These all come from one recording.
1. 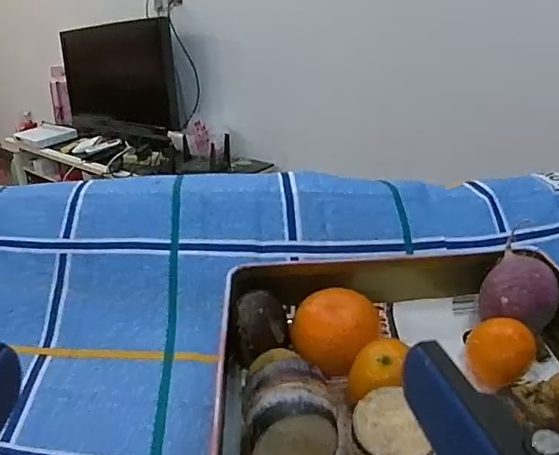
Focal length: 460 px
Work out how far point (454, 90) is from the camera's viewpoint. 117.6 centimetres
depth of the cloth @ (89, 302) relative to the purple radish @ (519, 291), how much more 4.4 centimetres
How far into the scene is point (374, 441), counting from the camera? 15.9 centimetres
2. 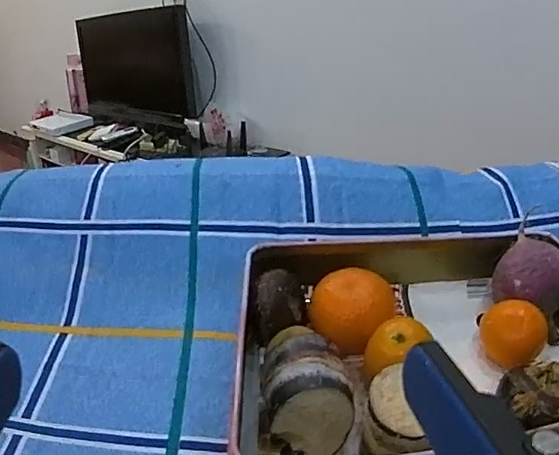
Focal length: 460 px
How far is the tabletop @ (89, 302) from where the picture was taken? 27.5 centimetres
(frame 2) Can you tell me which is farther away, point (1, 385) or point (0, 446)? point (0, 446)
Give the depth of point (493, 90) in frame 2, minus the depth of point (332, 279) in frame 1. 85.9 centimetres
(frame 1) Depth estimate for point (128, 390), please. 22.4 centimetres
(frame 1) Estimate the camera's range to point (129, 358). 24.6 centimetres
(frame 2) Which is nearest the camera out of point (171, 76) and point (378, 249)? point (378, 249)
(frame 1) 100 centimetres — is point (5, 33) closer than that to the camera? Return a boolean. false
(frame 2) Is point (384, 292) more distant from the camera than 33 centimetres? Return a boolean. false
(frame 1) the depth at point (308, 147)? 152.9 centimetres
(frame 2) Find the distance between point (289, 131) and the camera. 160.6 centimetres
